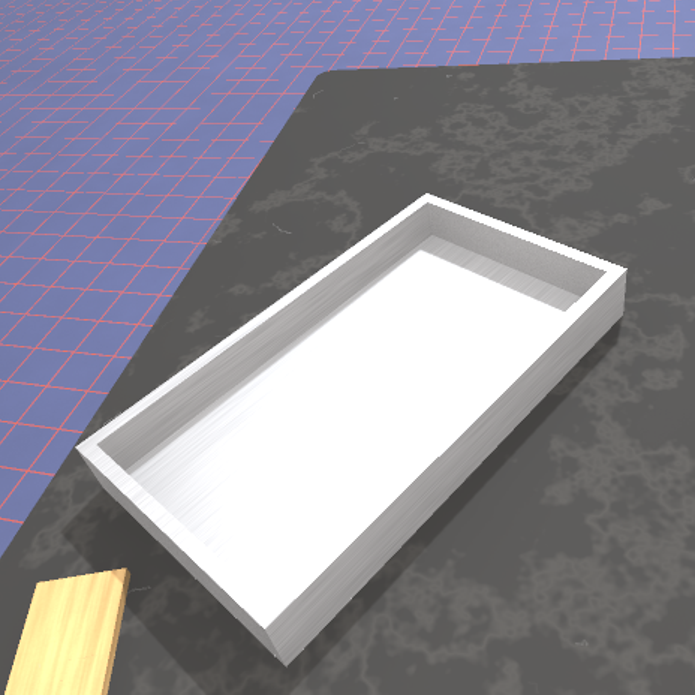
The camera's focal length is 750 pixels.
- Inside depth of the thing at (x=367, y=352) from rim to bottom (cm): 2.1
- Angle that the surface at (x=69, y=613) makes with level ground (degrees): 0
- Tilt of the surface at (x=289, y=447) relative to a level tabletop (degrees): 0
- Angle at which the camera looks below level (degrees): 42
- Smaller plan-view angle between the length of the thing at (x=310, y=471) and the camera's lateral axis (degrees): 44
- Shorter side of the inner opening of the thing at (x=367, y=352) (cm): 10.5
